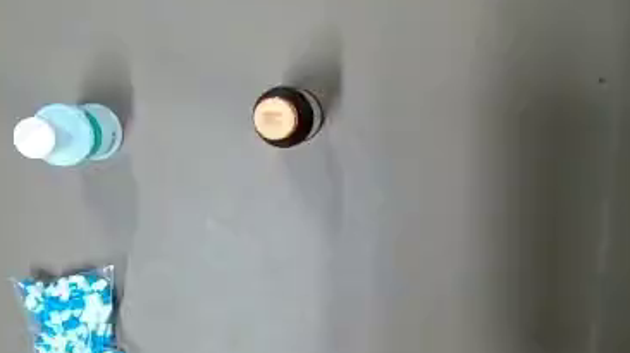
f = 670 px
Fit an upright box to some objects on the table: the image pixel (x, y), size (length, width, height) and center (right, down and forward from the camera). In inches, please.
- brown glass bottle: [284, 116]; [1.7, 1.5, 3.7]; [-0.6, -1.8, 20.4] in
- white plastic bottle: [61, 135]; [1.7, 1.4, 3.9]; [-7.2, -1.3, 21.2] in

